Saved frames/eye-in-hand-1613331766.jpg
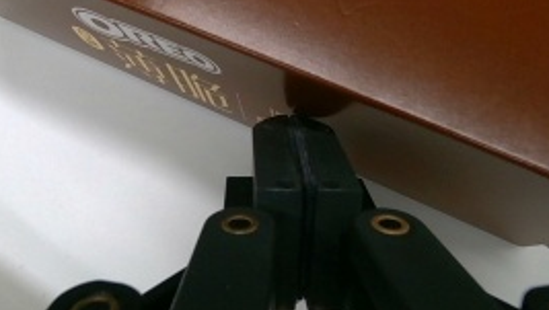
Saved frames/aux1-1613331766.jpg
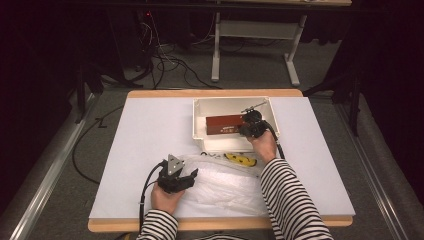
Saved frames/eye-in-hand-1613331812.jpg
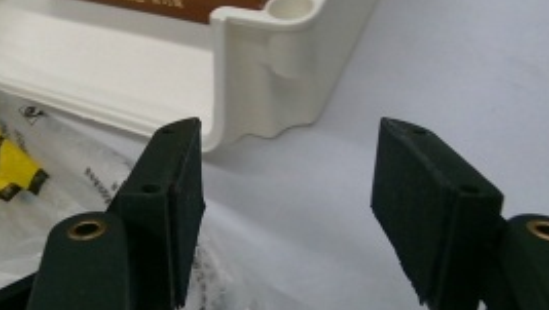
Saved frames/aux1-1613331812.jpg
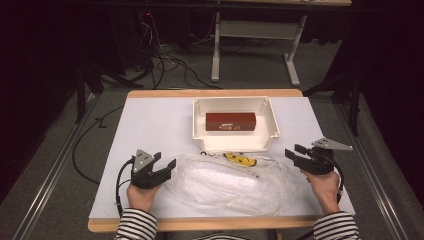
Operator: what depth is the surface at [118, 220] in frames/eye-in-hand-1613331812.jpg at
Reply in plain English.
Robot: Depth: 0.072 metres.
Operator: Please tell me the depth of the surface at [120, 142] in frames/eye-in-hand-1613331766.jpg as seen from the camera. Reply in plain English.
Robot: That's 0.139 metres.
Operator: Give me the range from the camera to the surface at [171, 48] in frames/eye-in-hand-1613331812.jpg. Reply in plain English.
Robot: That's 0.270 metres.
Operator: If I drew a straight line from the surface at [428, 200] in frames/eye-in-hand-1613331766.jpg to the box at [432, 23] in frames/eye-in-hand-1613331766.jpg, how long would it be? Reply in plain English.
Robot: Approximately 0.043 metres.
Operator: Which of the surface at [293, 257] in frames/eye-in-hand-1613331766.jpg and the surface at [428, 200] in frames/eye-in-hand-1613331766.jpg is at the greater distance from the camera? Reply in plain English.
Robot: Looks like the surface at [428, 200] in frames/eye-in-hand-1613331766.jpg.
